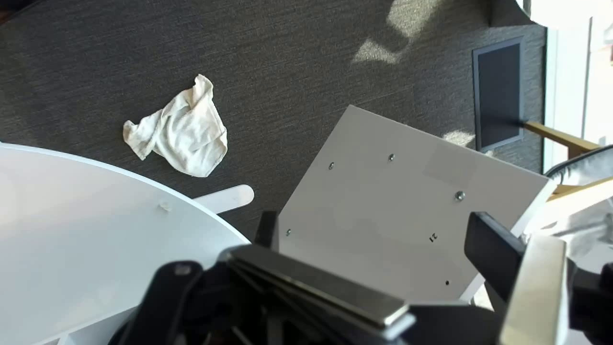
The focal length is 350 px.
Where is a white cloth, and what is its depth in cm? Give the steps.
Position in the image: (182, 131)
Opposite edges: (164, 106), (208, 174)
Apparent span = sqrt((208 - 164)**2 + (174 - 106)**2) = 81 px
True span ~ 27.0 cm
Distance from the camera = focal length * true span / apparent span = 350 * 27.0 / 81 = 116.7 cm
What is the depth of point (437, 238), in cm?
29.7
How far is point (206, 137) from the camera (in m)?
1.217
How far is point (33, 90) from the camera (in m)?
1.058
